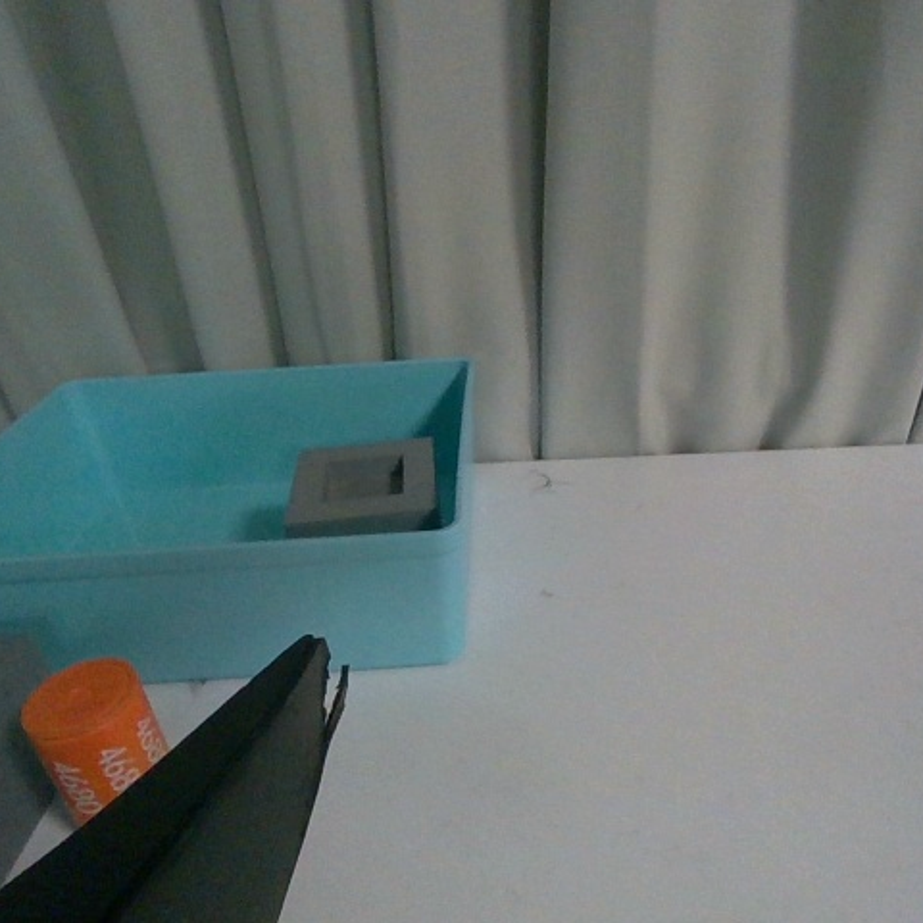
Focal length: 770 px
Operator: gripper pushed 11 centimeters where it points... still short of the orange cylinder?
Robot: Yes
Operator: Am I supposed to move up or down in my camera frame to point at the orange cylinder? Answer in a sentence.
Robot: It has to go down to point at the orange cylinder.
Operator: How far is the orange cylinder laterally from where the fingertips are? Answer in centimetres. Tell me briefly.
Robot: Roughly 20.4 centimeters left for the orange cylinder.
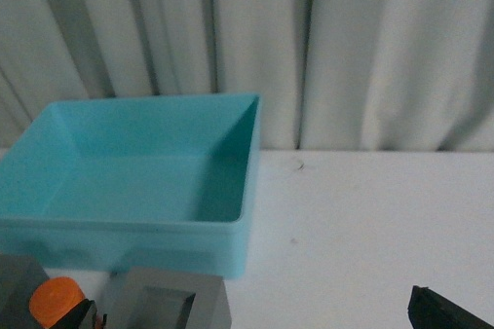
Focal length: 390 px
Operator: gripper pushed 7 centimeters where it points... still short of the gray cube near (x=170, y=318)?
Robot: Yes
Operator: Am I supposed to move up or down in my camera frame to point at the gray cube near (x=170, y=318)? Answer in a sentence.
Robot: It has to go down to point at the gray cube near (x=170, y=318).
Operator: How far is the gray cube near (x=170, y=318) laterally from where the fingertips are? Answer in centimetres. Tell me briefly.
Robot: Roughly 3.9 centimeters left for the gray cube near (x=170, y=318).
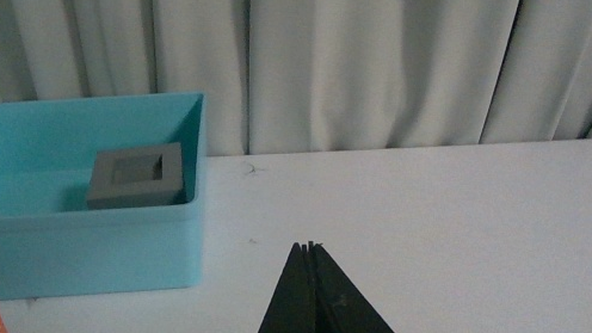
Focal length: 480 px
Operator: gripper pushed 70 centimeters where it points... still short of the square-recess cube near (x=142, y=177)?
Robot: No
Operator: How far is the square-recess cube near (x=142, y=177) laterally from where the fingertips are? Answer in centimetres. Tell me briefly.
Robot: Roughly 11.7 centimeters left for the square-recess cube near (x=142, y=177).
